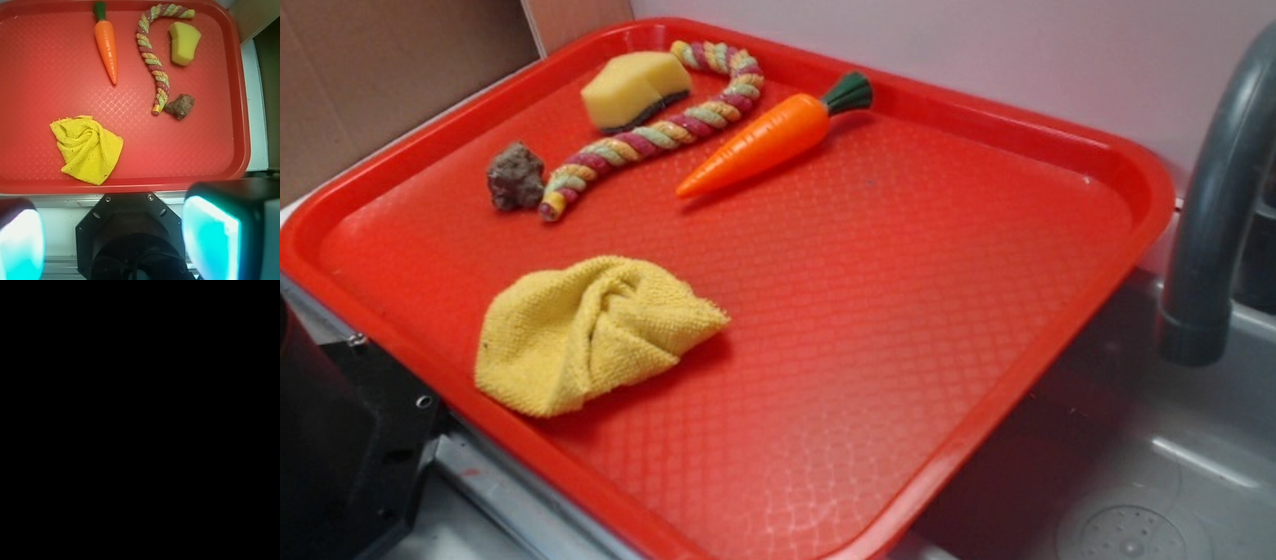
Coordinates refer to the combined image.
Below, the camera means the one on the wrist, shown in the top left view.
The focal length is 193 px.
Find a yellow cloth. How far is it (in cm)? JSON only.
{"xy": [87, 149], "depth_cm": 25.9}
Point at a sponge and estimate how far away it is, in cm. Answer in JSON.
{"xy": [183, 44], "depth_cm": 26.9}
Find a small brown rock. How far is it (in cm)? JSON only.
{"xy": [181, 105], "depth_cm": 26.9}
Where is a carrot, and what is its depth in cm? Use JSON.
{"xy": [106, 42], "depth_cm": 27.8}
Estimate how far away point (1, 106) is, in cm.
28.3
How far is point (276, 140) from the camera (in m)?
0.29
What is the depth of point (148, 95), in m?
0.29
